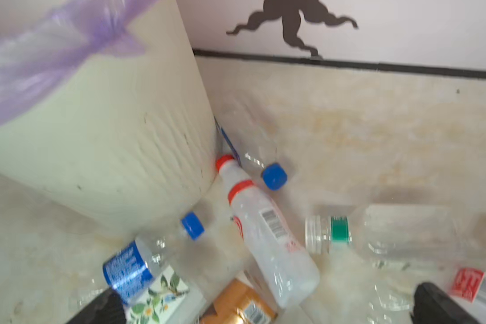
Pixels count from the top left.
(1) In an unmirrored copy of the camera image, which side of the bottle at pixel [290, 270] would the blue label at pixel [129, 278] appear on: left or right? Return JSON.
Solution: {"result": "left"}
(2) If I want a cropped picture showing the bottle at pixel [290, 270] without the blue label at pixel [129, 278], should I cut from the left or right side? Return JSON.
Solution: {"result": "left"}
